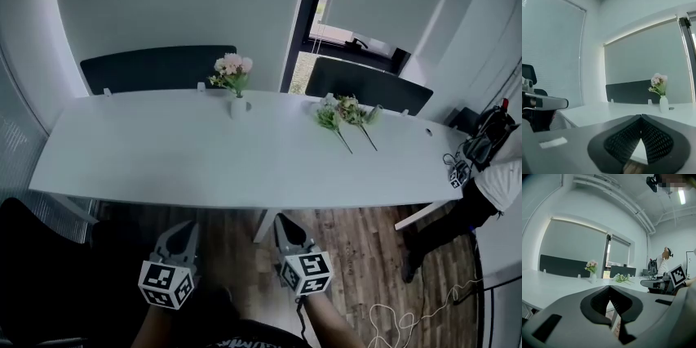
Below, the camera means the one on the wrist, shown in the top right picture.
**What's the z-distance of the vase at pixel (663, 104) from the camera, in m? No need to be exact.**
About 0.48 meters.

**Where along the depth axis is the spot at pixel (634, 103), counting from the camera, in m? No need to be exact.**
About 0.88 meters.

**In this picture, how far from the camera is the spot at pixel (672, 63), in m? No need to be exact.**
About 0.67 meters.

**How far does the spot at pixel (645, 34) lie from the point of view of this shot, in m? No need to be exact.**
About 0.86 meters.

